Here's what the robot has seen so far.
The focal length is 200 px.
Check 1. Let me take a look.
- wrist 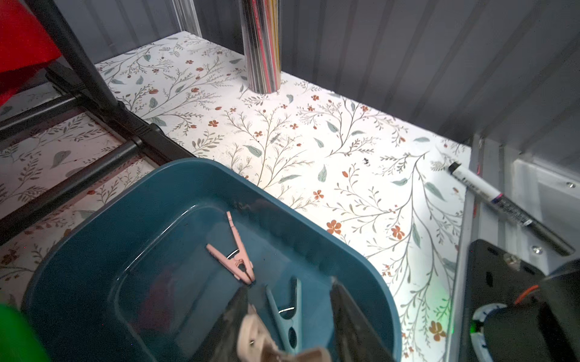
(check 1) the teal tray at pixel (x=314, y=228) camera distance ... 17.4 cm
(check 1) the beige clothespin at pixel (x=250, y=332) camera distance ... 8.1 cm
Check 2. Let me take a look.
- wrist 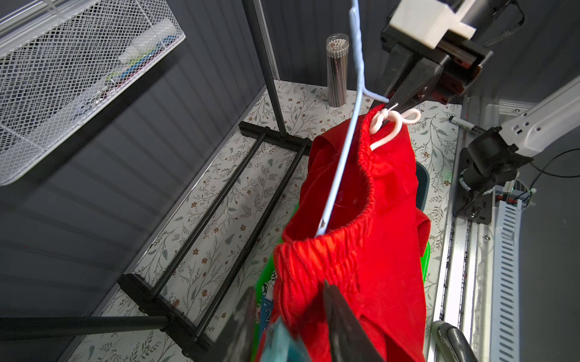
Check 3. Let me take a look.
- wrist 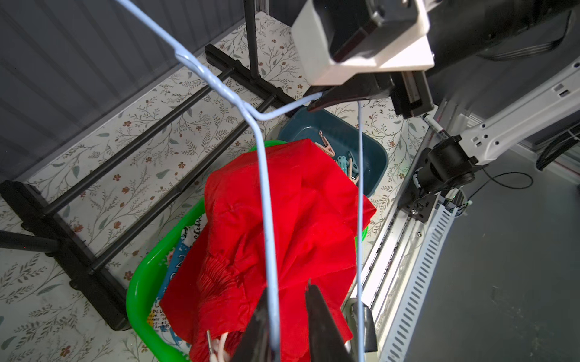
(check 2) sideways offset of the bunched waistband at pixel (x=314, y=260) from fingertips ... right 1.1 cm
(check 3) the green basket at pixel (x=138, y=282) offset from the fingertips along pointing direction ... 14.5 cm
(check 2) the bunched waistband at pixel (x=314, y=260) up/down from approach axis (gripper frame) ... up 1.8 cm
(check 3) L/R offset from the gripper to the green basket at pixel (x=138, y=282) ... left 22.8 cm
